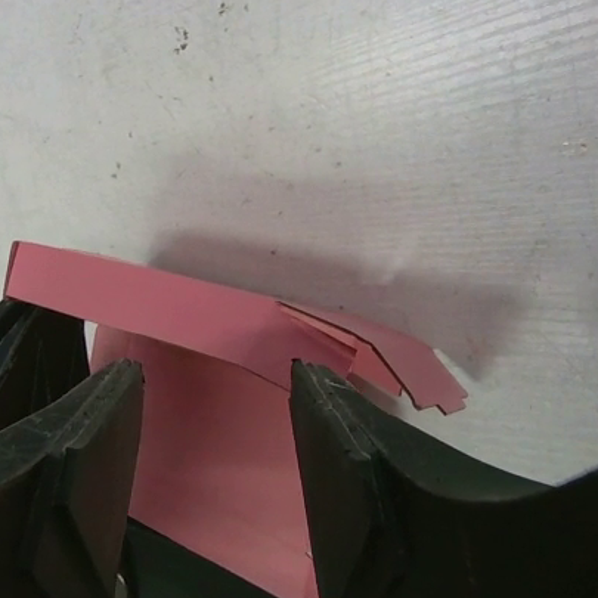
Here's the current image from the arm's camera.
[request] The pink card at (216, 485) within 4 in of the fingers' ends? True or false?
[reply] false
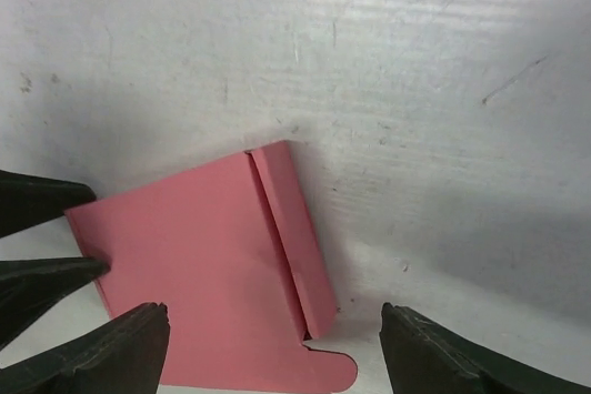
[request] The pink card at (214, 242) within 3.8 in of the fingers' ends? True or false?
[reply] true
